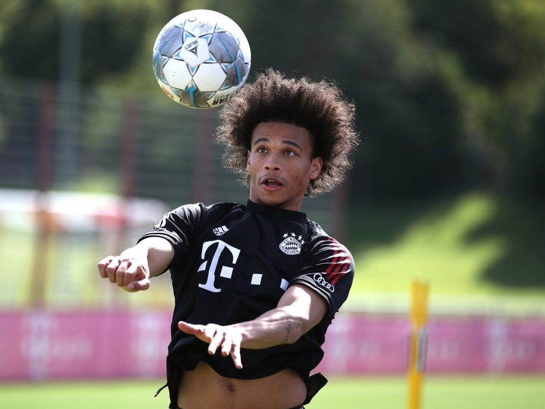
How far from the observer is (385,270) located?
2828 inches

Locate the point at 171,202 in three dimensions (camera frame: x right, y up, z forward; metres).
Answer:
(-2.07, 0.05, 38.21)

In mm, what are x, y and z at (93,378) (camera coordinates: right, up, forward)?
(-2856, -2770, 29569)

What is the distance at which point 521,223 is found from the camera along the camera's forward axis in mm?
73534

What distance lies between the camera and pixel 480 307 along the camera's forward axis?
158ft

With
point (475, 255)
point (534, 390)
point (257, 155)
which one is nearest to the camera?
point (257, 155)

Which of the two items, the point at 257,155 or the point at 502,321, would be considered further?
the point at 502,321

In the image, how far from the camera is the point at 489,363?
1477 inches

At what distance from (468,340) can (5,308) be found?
12.2m

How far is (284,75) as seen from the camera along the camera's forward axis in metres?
9.85

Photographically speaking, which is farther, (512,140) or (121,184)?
(512,140)

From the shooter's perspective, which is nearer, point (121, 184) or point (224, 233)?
point (224, 233)

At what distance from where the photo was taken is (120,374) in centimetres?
3023

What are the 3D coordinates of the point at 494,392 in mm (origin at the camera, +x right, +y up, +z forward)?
(3798, -3214, 31716)

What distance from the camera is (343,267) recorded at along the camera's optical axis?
8.64 metres

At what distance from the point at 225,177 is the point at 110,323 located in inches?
348

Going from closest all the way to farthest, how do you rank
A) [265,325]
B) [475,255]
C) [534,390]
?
[265,325]
[534,390]
[475,255]

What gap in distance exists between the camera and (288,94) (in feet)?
30.2

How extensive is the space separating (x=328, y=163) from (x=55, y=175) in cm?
2557

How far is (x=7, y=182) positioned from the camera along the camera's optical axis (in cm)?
3342

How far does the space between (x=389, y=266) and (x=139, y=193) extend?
1437 inches

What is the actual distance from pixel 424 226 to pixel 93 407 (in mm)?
57282

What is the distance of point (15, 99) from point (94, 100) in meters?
3.50
